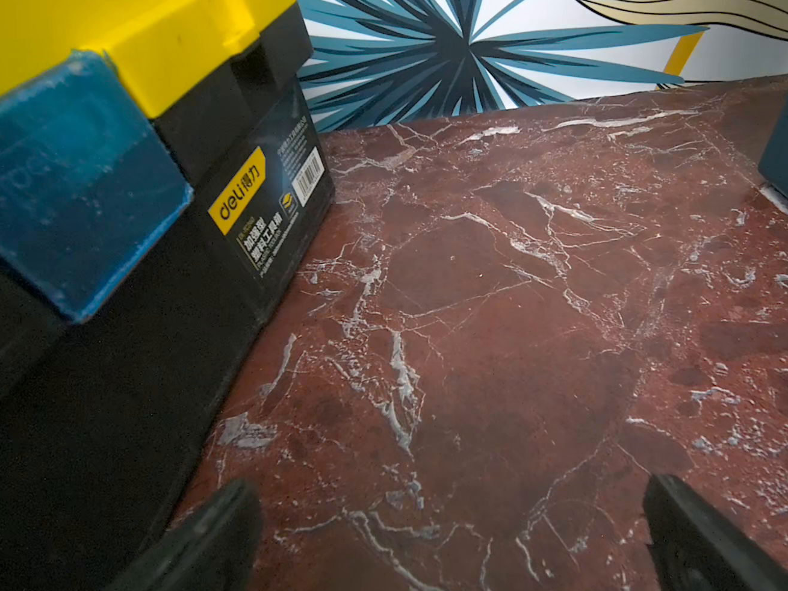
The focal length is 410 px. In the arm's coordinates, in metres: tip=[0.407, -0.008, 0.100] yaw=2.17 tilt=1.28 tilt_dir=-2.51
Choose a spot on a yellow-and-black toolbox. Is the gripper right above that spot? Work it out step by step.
Yellow-and-black toolbox: at (29, 154)
Going straight down, the gripper lands at: (473, 579)
Offset right in the image ≈ -0.116 m
Offset up in the image ≈ 0.070 m
Image right, in the arm's axes = (cos(yaw), sin(yaw)) = (cos(2.17), sin(2.17)) = (-0.564, 0.826)
Image up, in the arm's axes = (-sin(yaw), cos(yaw)) = (-0.826, -0.564)
Move = offset right · image right + offset up · image up = -0.116 · (-0.564, 0.826) + 0.070 · (-0.826, -0.564) = (0.008, -0.135) m
Target = tip + move = (0.407, -0.008) + (0.008, -0.135) = (0.415, -0.143) m
Length of the move = √(0.008² + (-0.135)²) = 0.135 m
Lined up (within 0.02 m)? 0.135 ≥ 0.02, so no
